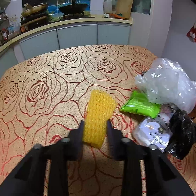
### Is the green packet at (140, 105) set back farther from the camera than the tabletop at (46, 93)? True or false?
False.

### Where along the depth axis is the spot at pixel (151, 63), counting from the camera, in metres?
0.257m.

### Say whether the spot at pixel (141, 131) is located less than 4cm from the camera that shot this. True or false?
False.

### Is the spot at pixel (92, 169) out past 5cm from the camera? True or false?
True.

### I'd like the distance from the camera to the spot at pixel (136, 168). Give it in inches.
1.8in.

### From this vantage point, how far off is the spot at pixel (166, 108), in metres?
0.103m.

